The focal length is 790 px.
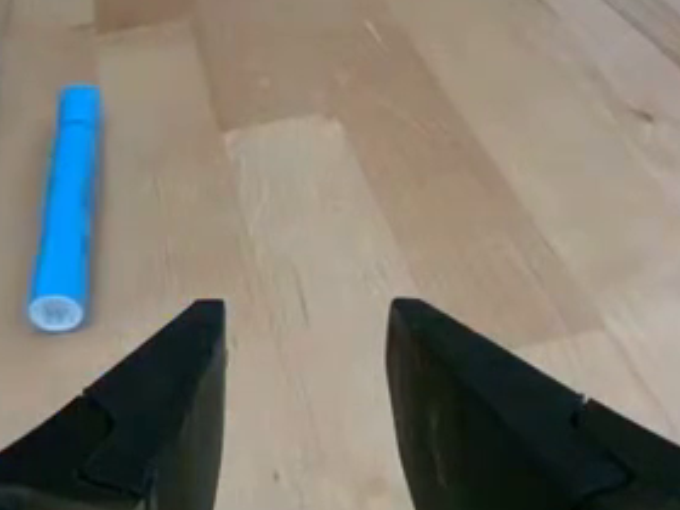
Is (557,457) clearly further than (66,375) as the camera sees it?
No

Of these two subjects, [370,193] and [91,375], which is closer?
[91,375]

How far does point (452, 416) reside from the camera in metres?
0.087

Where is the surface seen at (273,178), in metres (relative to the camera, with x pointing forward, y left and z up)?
(0.293, 0.026, 0.029)

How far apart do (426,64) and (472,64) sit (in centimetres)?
1.9

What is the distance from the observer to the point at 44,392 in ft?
0.748

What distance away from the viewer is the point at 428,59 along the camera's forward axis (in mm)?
344

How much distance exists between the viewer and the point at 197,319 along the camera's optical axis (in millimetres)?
96

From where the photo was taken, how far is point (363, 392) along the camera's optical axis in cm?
22.7

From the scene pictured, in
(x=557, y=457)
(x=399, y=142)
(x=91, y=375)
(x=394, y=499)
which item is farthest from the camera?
(x=399, y=142)

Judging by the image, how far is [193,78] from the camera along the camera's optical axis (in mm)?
342

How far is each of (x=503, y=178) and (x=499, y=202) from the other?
0.50 inches

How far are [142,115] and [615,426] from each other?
284 millimetres

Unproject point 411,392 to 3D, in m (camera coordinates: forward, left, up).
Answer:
(0.101, -0.008, -0.017)

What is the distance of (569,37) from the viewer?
1.152 ft

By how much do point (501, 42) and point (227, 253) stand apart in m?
0.168

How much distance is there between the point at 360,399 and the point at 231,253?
0.235ft

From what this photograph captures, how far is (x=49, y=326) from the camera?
241 mm

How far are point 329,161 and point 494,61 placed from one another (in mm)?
95

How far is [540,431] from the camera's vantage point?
0.072 m

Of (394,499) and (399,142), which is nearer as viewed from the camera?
(394,499)

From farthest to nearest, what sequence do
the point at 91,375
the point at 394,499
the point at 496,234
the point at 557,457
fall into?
the point at 496,234
the point at 91,375
the point at 394,499
the point at 557,457

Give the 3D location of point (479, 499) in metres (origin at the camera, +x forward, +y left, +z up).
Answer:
(0.082, -0.013, -0.024)
